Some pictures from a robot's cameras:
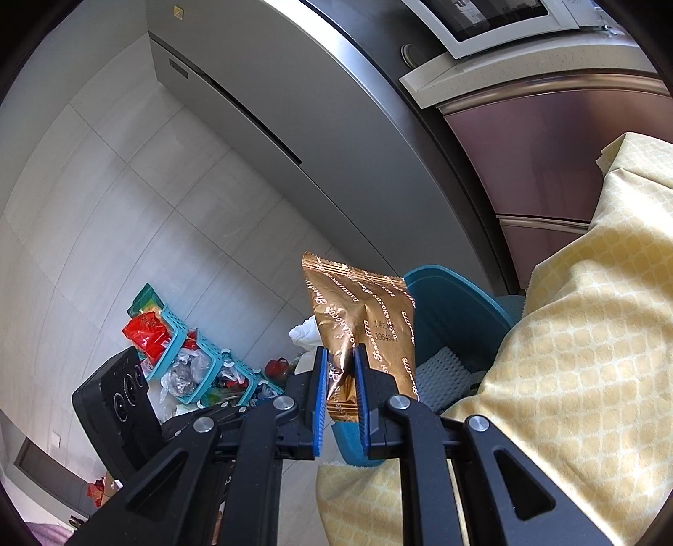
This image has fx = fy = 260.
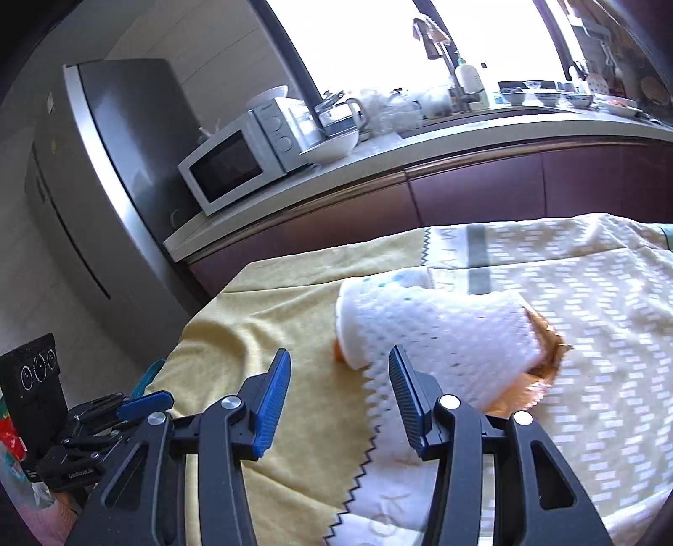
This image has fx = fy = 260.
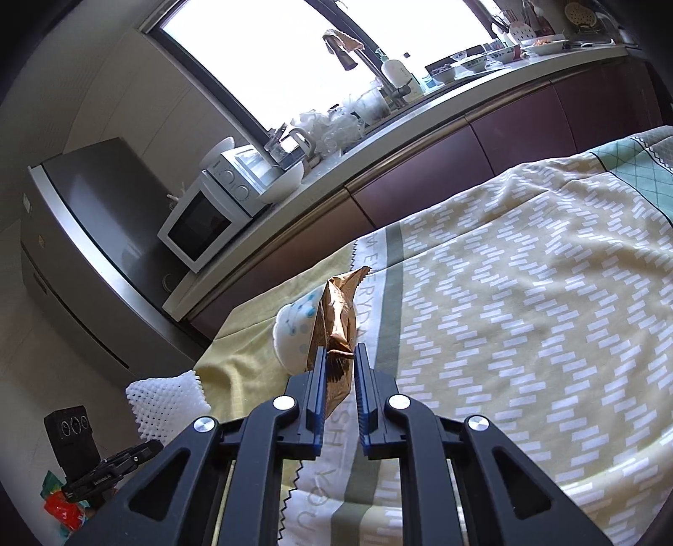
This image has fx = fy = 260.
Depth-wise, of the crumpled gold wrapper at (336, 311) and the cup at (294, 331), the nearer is the crumpled gold wrapper.
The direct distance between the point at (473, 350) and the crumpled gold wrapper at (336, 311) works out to 9.9 cm.
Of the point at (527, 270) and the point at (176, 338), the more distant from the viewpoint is the point at (176, 338).
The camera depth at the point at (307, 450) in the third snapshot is 6.6 cm.
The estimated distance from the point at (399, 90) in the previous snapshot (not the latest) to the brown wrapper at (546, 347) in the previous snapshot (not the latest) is 107.2 cm.
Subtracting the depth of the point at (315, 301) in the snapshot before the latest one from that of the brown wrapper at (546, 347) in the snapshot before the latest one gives -18.5 cm.
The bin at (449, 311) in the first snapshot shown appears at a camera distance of 29.3 cm.
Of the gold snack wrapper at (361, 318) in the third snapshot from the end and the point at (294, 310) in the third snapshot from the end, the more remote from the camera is the point at (294, 310) in the third snapshot from the end.
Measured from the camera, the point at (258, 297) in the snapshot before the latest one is 37.2 cm away.
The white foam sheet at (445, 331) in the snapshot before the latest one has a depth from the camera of 14.1 cm.
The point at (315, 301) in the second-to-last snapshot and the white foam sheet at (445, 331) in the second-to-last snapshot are 18.8 cm apart.
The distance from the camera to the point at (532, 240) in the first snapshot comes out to 53.0 cm.
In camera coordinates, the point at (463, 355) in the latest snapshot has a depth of 15.7 cm.
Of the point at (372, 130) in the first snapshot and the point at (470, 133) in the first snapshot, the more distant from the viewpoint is the point at (372, 130) in the first snapshot.
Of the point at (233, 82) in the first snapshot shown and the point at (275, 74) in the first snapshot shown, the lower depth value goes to the point at (275, 74) in the first snapshot shown.
